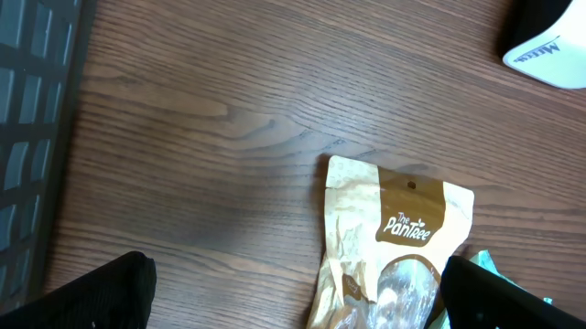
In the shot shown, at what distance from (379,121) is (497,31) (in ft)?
0.456

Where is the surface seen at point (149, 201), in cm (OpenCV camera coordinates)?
(-11.9, 3.0, 24.3)

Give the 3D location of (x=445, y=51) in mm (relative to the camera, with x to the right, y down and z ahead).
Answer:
(135, -102, 265)

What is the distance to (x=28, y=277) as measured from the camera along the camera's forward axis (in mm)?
202

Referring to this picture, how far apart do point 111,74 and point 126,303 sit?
204mm

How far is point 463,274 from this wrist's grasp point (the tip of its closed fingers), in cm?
5.1

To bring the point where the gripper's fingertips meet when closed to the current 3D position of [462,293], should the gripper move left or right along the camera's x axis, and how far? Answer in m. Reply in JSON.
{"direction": "right", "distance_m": 0.049}

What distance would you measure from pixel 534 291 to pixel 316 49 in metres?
0.331

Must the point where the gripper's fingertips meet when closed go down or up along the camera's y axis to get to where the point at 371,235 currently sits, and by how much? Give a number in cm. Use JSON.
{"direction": "down", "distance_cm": 2.0}

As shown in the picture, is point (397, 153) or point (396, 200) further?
point (397, 153)

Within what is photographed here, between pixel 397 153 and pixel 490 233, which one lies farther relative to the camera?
pixel 490 233

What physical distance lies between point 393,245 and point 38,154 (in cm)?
25.4

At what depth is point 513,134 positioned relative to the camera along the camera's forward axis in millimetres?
283

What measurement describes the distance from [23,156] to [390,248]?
251mm

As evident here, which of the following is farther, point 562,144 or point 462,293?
point 562,144

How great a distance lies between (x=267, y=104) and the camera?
248 millimetres

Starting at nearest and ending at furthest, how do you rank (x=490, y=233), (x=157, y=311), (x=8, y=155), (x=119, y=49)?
(x=8, y=155), (x=119, y=49), (x=157, y=311), (x=490, y=233)

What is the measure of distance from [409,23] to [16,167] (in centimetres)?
29.6

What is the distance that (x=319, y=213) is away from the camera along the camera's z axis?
264 millimetres

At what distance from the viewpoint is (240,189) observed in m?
0.252

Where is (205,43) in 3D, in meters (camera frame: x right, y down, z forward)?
(-0.071, -0.097, 0.236)

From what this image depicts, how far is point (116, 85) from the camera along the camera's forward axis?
23.0cm

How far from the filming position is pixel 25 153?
6.42 inches

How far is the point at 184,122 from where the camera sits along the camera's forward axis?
9.45 inches

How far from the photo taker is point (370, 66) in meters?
0.257

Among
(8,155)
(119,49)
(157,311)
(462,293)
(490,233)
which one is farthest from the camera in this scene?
(490,233)

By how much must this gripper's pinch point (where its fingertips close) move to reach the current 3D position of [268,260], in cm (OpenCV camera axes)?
(-2.2, 5.1, 16.7)
